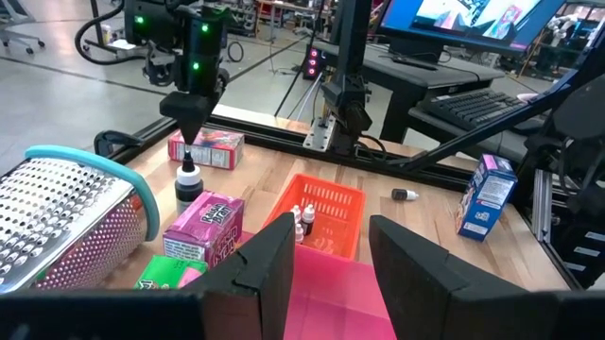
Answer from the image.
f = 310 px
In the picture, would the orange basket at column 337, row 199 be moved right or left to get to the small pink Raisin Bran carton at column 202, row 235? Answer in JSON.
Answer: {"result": "left"}
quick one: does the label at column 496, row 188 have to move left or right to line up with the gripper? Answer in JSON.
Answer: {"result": "left"}
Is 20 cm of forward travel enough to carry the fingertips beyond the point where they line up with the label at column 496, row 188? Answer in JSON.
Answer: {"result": false}
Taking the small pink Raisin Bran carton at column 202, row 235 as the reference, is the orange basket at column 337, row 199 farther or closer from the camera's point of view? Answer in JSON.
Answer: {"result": "farther"}
